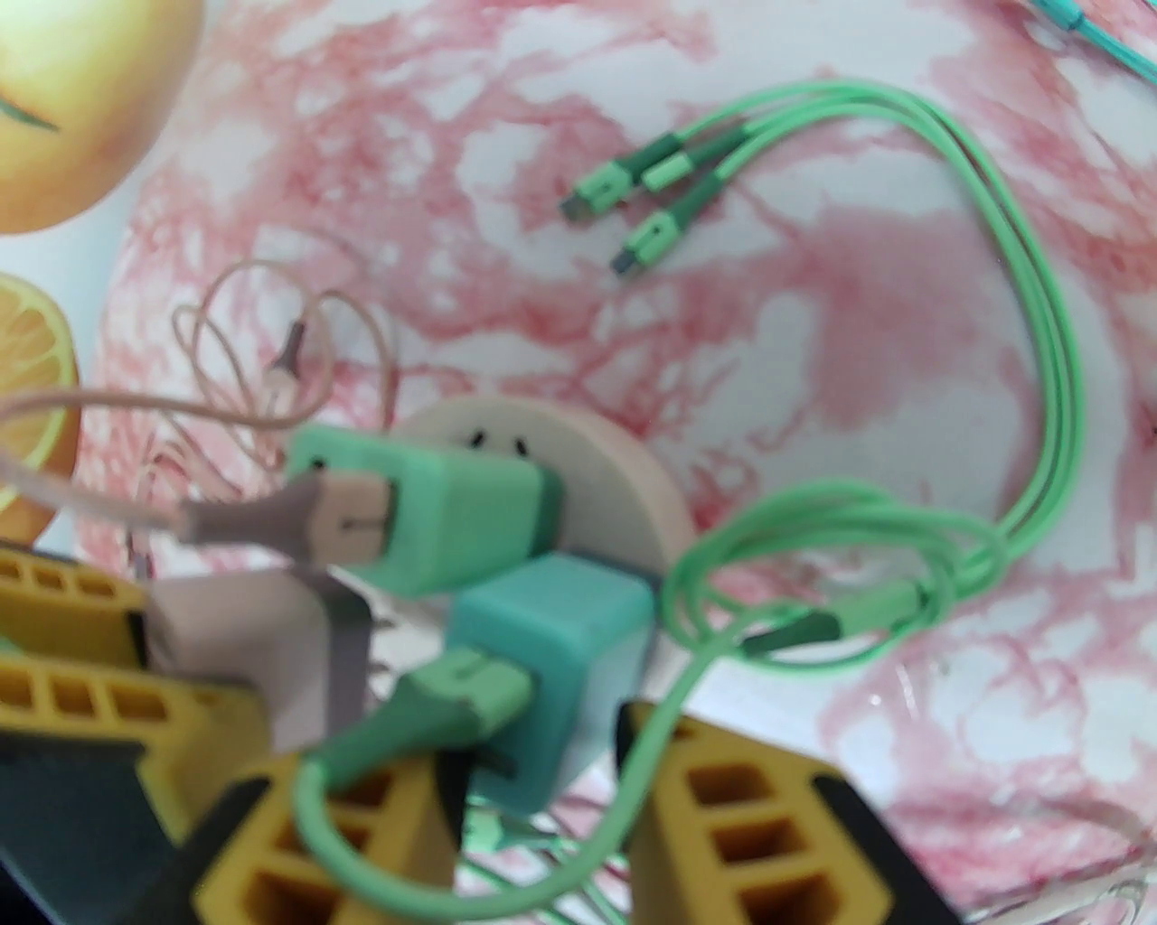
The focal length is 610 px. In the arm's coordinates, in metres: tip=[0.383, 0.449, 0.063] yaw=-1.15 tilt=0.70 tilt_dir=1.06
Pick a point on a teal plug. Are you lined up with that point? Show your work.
Teal plug: at (550, 649)
Going straight down, the gripper lands at: (556, 737)
Offset right in the image: about 0.000 m
Offset up in the image: about 0.017 m
Image right, in the arm's axes = (cos(yaw), sin(yaw)) = (cos(-1.15), sin(-1.15)) = (0.408, -0.913)
Image up, in the arm's axes = (-sin(yaw), cos(yaw)) = (0.913, 0.408)
Move = offset right * image right + offset up * image up = 0.000 * (0.408, -0.913) + 0.017 * (0.913, 0.408) = (0.016, 0.007) m
Target = tip + move = (0.383, 0.449) + (0.016, 0.007) = (0.399, 0.456) m
Length of the move = sqrt(0.016^2 + 0.007^2) = 0.017 m
Lined up (within 0.02 m)? 0.017 < 0.02, so yes
